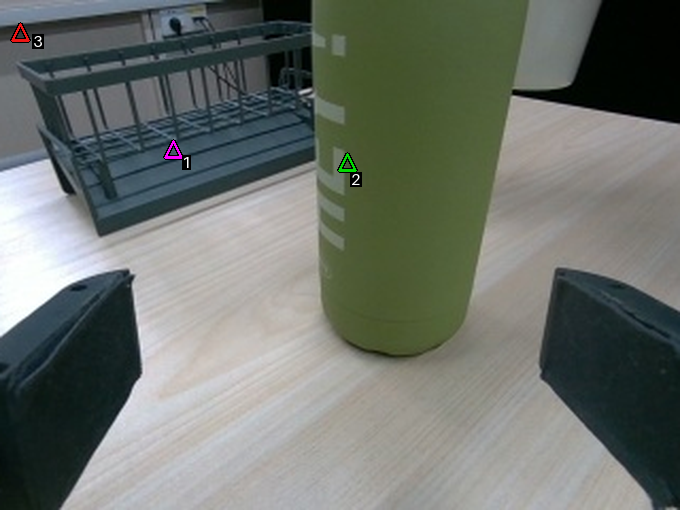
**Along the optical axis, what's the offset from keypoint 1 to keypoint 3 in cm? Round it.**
88

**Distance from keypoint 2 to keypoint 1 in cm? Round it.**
25

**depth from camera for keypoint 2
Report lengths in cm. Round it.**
16

